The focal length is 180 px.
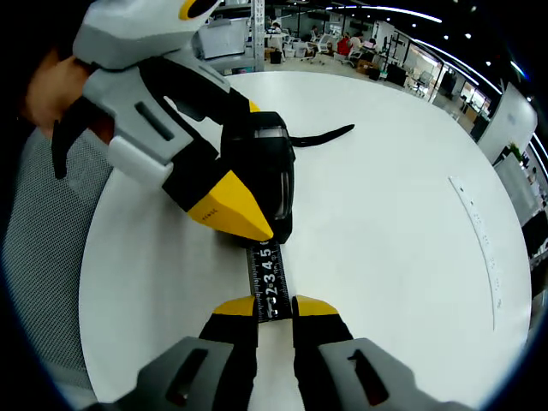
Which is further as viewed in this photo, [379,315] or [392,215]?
[392,215]

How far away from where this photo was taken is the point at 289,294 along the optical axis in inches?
5.01

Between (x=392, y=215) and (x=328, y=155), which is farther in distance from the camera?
(x=328, y=155)

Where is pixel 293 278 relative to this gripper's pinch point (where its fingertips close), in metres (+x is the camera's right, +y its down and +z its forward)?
(0.008, -0.009, 0.009)

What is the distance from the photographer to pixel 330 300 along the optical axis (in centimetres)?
12.5

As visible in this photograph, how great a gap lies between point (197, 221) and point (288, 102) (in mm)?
294

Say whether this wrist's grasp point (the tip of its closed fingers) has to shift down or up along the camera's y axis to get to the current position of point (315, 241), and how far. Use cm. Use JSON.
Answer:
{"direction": "up", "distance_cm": 3.6}

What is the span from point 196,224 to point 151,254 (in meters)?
0.056

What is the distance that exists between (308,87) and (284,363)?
468 mm

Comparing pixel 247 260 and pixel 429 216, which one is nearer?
pixel 247 260

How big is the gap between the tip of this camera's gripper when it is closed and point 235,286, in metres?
0.037

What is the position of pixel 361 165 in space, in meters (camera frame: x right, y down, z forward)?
(0.105, -0.057, 0.203)

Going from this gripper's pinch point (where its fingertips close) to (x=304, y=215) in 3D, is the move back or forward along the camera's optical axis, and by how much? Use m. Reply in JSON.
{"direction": "forward", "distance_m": 0.038}

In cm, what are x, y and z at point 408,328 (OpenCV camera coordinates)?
(11.8, 10.6, 10.5)

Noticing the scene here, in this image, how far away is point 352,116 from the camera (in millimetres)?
271

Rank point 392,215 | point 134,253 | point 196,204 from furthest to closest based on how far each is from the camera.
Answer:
1. point 392,215
2. point 134,253
3. point 196,204

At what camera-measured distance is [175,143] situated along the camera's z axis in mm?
63

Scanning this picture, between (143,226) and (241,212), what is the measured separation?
0.468ft

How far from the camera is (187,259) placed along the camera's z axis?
0.455 ft

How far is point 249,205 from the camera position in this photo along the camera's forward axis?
89mm

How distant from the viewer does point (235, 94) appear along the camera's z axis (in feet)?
0.416

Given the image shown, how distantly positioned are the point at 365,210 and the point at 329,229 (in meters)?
0.047

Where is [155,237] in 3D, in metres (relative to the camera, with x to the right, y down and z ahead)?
(-0.120, 0.026, 0.147)

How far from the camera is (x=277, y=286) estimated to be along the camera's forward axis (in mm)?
111

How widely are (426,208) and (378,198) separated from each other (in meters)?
0.081

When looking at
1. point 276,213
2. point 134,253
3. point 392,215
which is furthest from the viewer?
point 392,215

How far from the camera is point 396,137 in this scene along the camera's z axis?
0.251 metres
